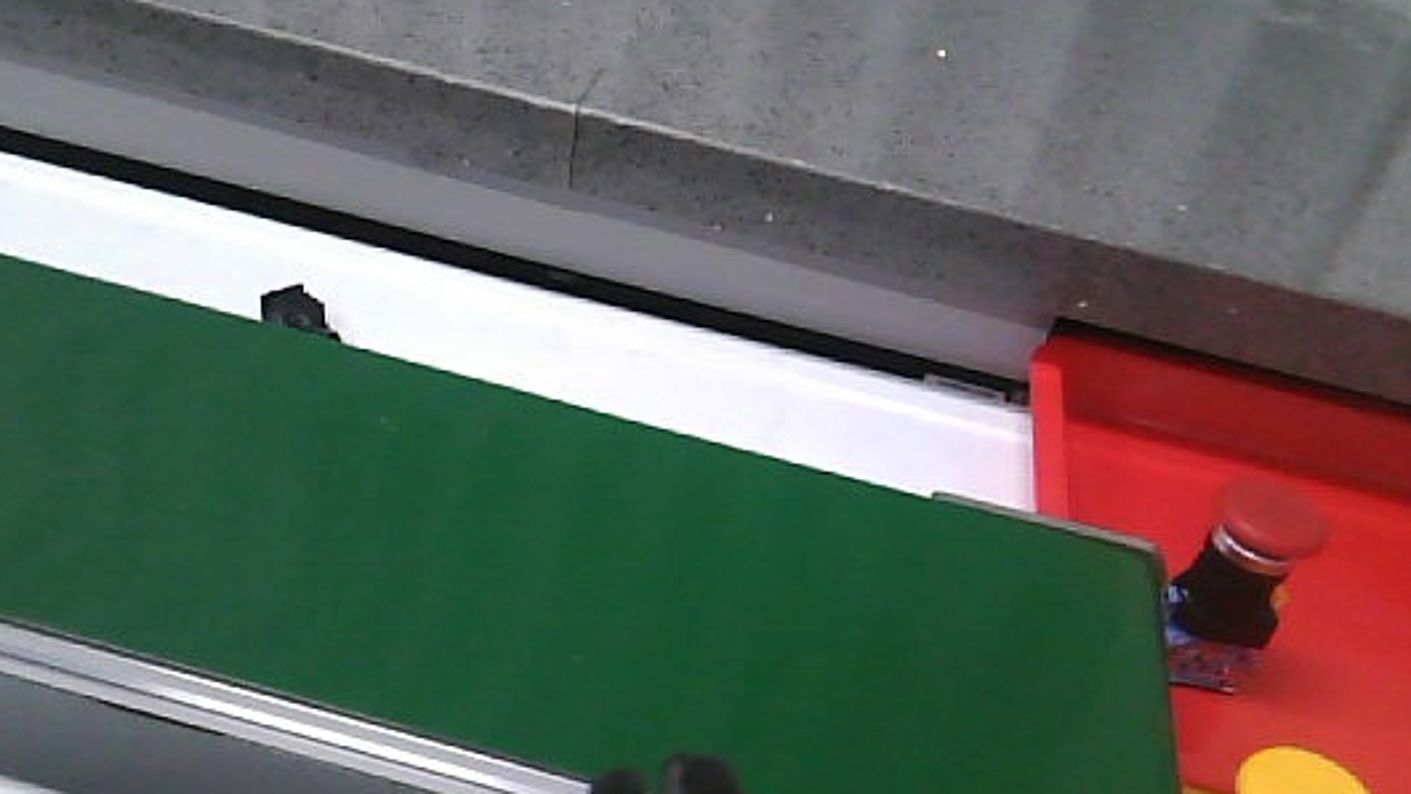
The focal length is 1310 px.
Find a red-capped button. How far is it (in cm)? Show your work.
Position in the image: (1263, 515)
Endpoints: (1217, 519), (1327, 519)
Size in pixels = 1327 - 1217 = 110 px
Real size ≈ 3.6 cm
Distance = focal length * real size / size in pixels = 1310 * 3.6 / 110 = 42.9 cm
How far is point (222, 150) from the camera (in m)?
0.617
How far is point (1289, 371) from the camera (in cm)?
55.4
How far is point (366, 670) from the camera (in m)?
0.345
